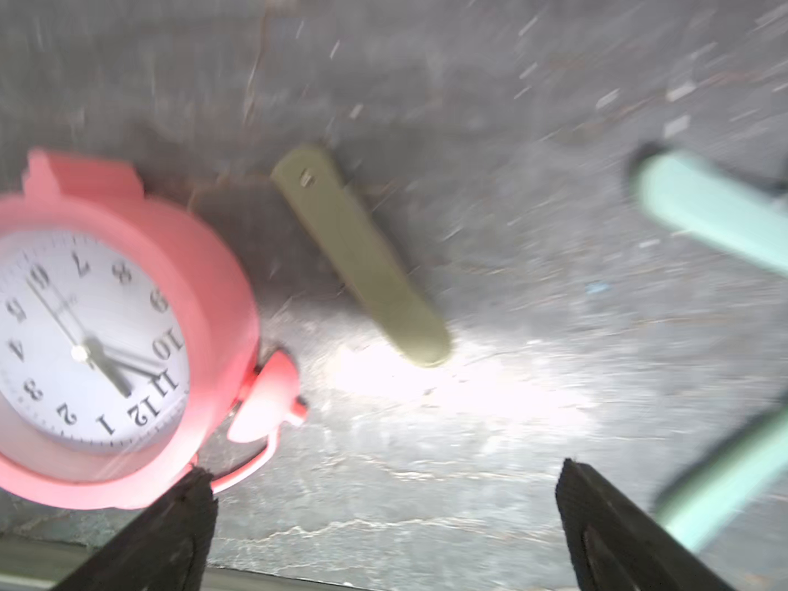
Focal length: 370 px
Question: Is the olive fruit knife seen at 360,263 farther from the gripper's fingertips than 0.2 m, taking the shortest straight path?
Answer: No.

Question: For a robot that picked up the olive fruit knife seen at 360,263, which way would it carry it to reach the pink alarm clock seen at 76,333, left or right in the frame?
Answer: left

Question: Should the gripper be moved down or up in the picture so that it moves toward the pink alarm clock seen at 76,333?
Answer: up

